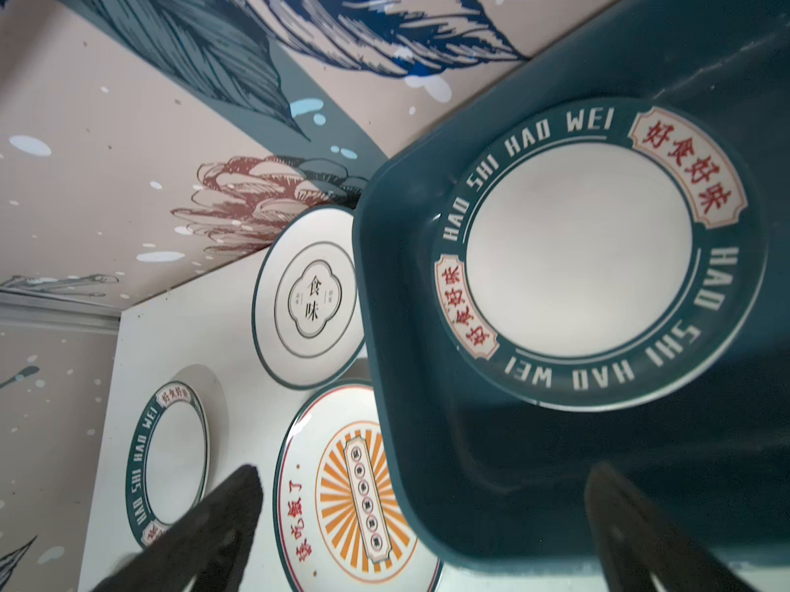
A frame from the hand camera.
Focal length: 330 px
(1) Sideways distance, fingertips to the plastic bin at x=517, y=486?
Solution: 63 mm to the right
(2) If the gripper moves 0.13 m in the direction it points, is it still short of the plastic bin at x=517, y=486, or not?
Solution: No
